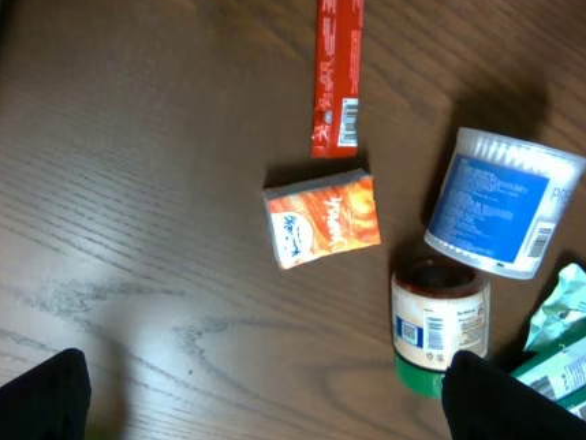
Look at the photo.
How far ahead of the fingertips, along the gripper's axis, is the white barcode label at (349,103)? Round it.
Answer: 9 inches.
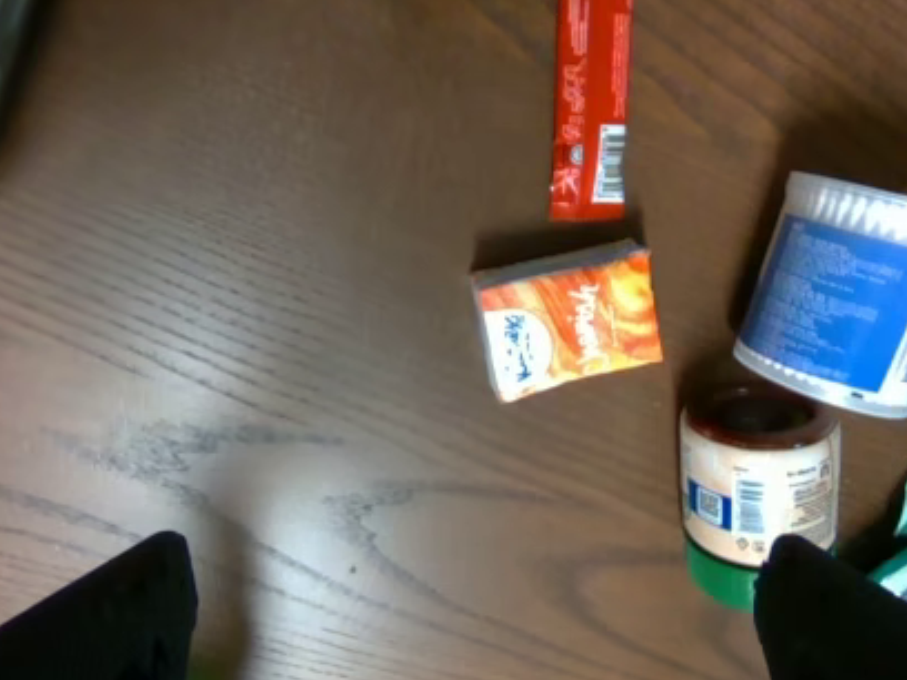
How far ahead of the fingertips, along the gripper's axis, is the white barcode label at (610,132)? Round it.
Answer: 9 inches.
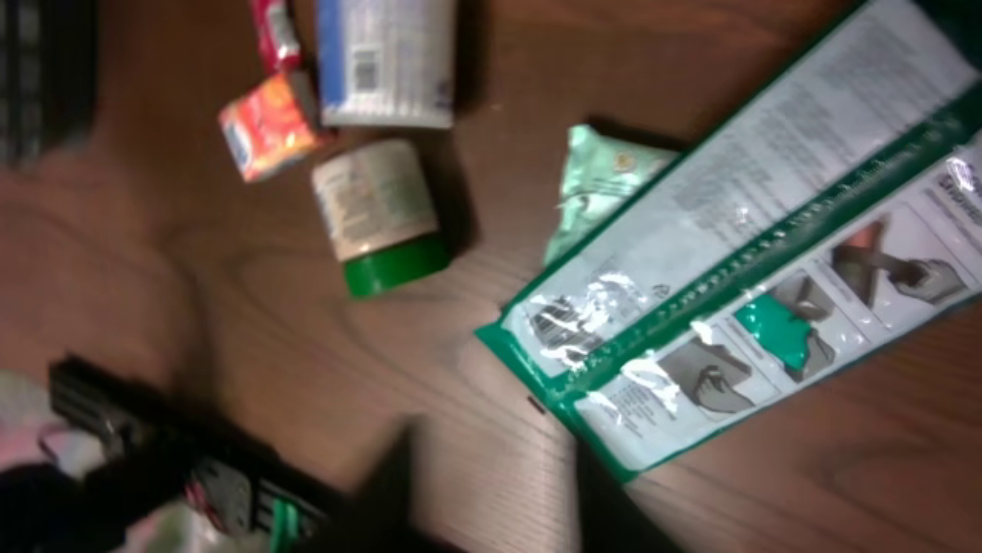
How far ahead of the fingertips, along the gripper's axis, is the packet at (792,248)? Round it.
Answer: 6 inches.
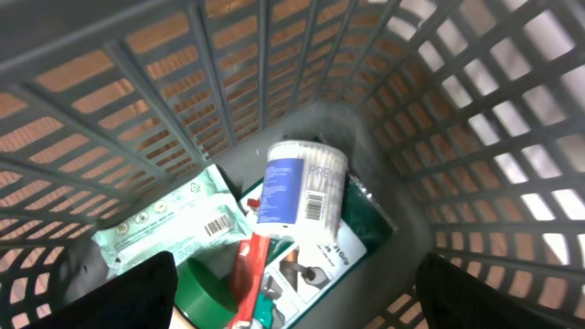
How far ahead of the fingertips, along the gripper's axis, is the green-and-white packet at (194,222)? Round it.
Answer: 6 inches.
